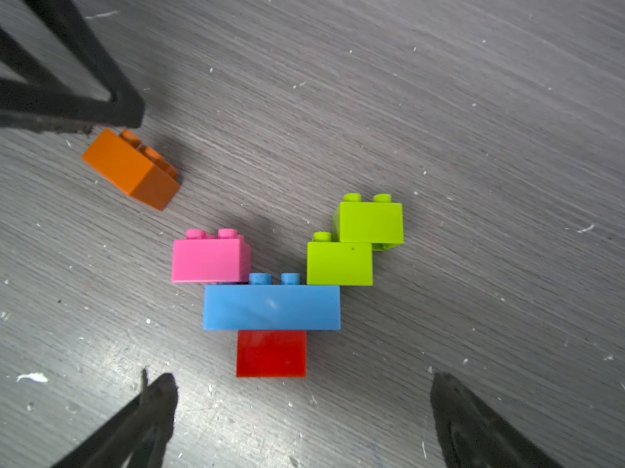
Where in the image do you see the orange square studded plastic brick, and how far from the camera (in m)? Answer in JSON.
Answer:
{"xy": [130, 170], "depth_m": 0.129}

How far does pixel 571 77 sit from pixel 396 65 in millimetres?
119

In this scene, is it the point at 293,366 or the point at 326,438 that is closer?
the point at 293,366

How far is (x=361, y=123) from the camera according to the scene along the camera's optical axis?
168mm

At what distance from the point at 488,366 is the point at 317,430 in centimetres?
10.1

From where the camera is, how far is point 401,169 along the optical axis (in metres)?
0.164

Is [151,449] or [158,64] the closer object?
[151,449]

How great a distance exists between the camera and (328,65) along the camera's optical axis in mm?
175

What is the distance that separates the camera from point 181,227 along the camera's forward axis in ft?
0.517

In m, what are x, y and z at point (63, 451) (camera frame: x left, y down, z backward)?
(0.132, 0.107, -0.139)

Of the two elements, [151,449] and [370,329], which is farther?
[370,329]

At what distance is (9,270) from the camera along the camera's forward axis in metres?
0.154

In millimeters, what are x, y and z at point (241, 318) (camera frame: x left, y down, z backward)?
(32, 36, -120)

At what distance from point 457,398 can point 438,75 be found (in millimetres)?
179

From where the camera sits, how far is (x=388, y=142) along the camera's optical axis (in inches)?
6.55

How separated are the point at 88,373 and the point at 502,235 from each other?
0.817 feet

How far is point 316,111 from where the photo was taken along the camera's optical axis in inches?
6.67

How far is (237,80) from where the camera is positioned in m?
0.173
